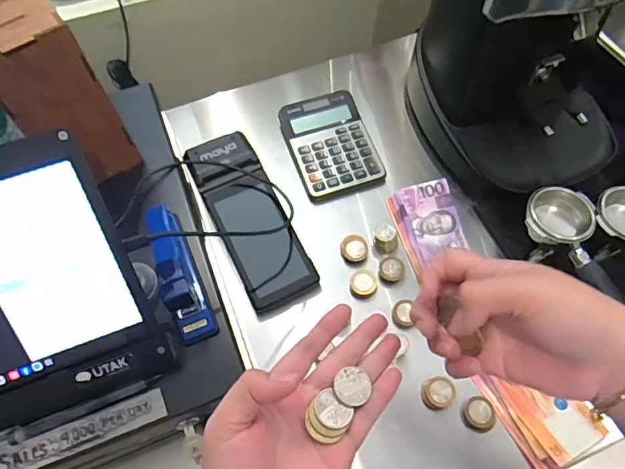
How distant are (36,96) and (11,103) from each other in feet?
0.063

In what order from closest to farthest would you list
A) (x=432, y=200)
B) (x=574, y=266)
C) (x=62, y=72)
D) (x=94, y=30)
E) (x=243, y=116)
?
(x=62, y=72), (x=574, y=266), (x=432, y=200), (x=94, y=30), (x=243, y=116)

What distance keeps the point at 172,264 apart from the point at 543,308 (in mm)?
306

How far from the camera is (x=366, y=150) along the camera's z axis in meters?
0.631

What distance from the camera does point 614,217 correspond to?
541mm

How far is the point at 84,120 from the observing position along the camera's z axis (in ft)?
1.473

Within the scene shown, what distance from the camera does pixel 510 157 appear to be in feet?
1.892

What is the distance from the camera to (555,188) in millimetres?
523

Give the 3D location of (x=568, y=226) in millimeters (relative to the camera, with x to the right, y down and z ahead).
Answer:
(286, -9, 532)

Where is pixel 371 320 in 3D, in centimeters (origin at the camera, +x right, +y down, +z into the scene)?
(4.1, 6.0, 33.8)

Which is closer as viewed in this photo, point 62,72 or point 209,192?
point 62,72

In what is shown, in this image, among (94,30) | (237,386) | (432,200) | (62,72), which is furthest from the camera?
(94,30)

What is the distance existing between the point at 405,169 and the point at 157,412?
2.346 feet

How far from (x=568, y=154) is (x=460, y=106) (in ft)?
0.464

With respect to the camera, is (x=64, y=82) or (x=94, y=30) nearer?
(x=64, y=82)

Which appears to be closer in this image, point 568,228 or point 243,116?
point 568,228

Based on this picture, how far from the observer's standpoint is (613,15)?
0.666 meters

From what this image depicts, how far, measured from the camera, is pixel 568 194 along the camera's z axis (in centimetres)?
52.2

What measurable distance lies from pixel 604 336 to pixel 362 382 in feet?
0.459

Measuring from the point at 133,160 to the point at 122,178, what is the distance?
0.030 meters

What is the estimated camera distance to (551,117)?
22.30 inches

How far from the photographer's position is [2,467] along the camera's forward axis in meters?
0.392

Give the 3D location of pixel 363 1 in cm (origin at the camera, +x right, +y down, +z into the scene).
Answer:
(8.8, -39.9, 82.6)
